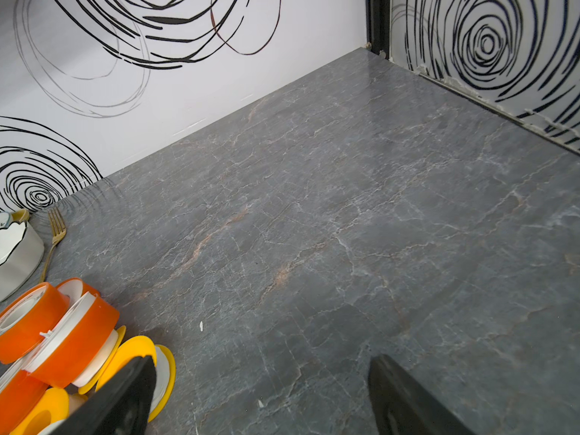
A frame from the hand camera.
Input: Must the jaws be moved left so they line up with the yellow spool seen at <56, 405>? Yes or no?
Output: yes
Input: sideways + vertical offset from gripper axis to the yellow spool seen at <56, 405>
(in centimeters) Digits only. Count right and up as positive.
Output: (-17.0, -13.1)
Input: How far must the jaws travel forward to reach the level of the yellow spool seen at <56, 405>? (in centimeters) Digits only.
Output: 6.0
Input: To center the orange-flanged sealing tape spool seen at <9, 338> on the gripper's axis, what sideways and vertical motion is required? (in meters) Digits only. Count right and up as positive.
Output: (-0.229, -0.100)
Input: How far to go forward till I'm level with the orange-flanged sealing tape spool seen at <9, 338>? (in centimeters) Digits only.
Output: 9.6
